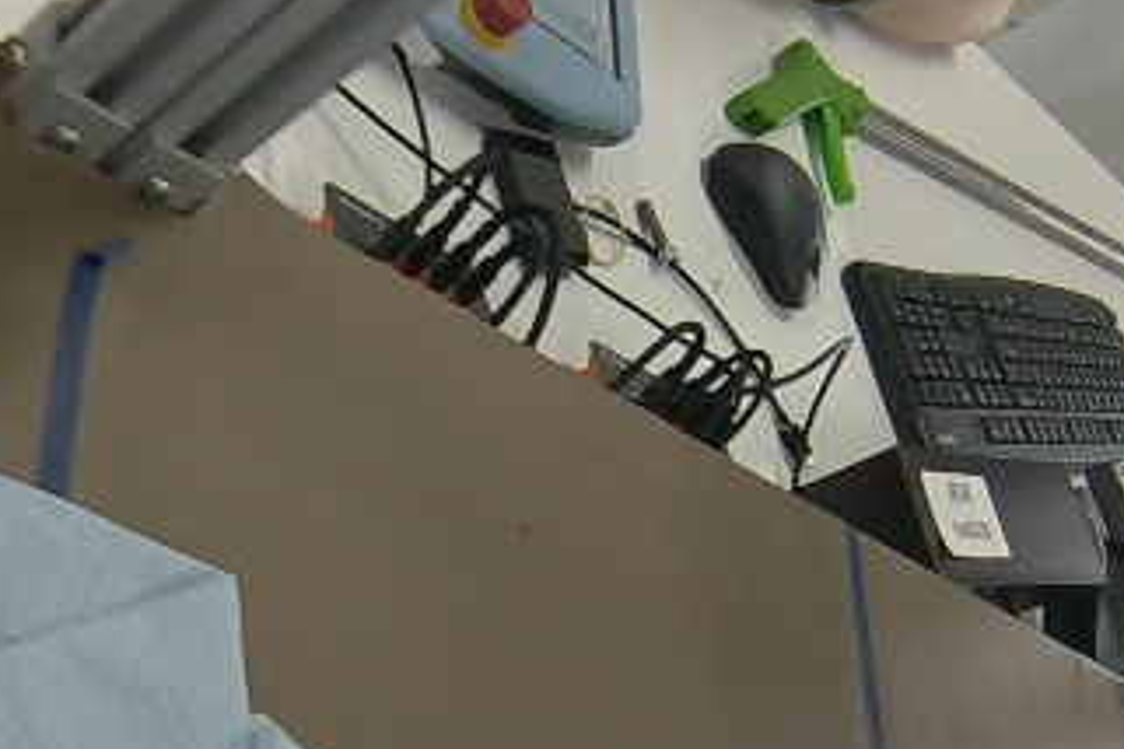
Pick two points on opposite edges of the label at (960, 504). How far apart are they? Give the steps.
Real size: about 5.1 cm
Edges: (950, 472), (978, 558)
Apparent size = sqrt((978 - 950)^2 + (558 - 472)^2) = 90 px
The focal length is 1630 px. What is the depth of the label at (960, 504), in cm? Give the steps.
Depth = focal length * real size / apparent size = 1630 * 5.1 / 90 = 92.4 cm
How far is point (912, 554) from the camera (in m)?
0.86
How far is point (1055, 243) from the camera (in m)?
1.40
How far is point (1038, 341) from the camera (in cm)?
123.7
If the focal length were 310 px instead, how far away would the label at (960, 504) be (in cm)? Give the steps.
Depth = focal length * real size / apparent size = 310 * 5.1 / 90 = 17.6 cm
